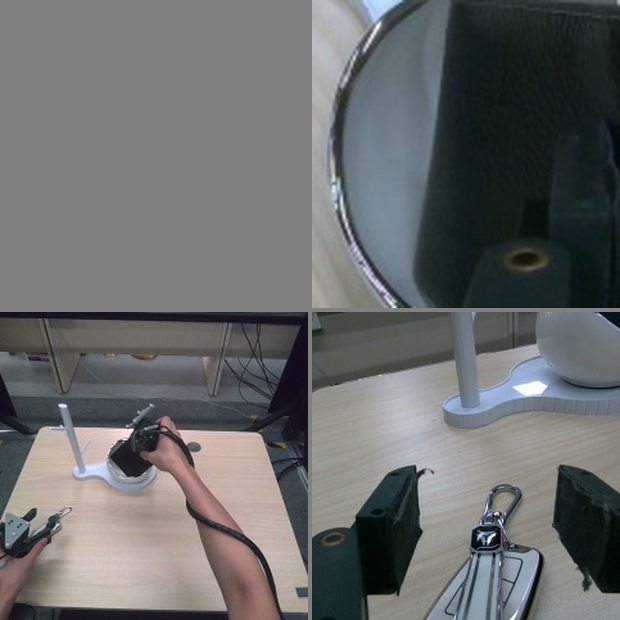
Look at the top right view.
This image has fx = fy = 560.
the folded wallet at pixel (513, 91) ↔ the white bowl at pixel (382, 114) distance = 2.5 inches.
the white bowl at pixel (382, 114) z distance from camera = 7.4 inches.
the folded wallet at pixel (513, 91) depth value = 5.3 inches.
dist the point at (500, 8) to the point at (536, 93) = 1.2 inches.
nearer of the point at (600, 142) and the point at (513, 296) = The point at (513, 296).
